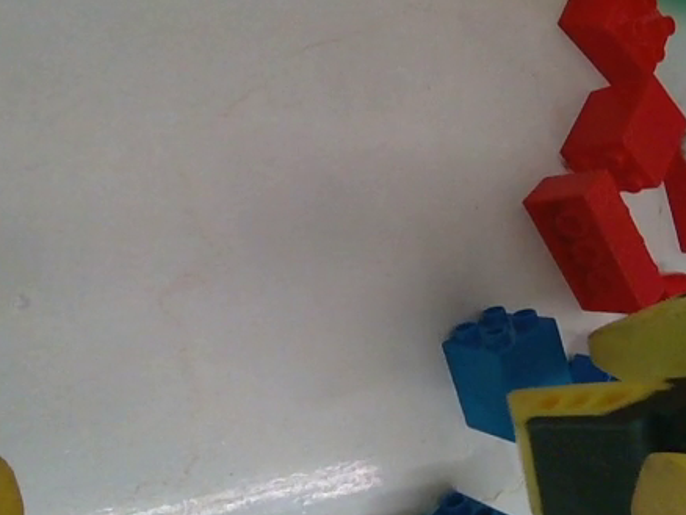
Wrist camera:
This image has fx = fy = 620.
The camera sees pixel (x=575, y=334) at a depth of 28.9 centimetres.
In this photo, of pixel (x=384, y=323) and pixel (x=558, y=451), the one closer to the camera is pixel (x=558, y=451).
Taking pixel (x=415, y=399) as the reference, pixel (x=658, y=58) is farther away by 4.2 centimetres.
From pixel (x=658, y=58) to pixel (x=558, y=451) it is 20.1 centimetres.
